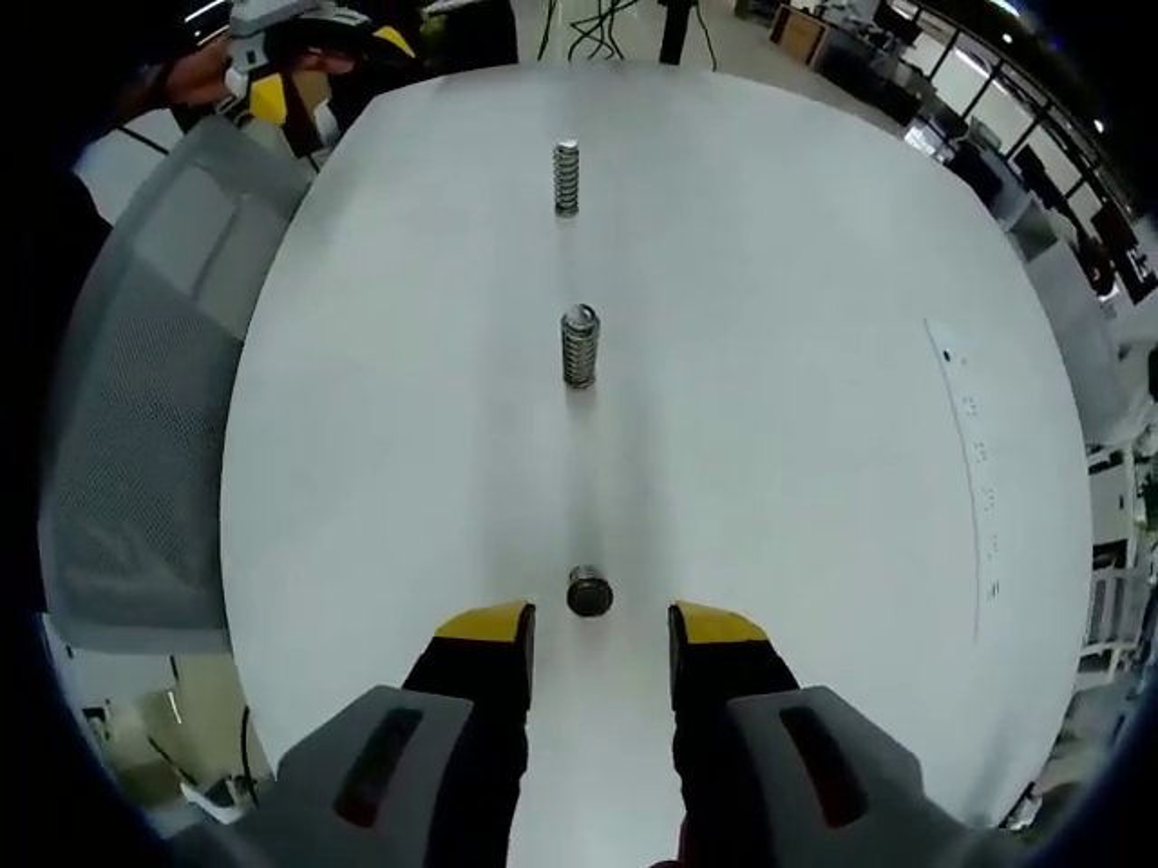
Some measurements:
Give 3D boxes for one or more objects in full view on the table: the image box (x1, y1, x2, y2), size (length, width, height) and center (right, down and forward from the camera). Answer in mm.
metal spring: [561, 304, 601, 389], [15, 12, 58], [0, -36, 172] mm

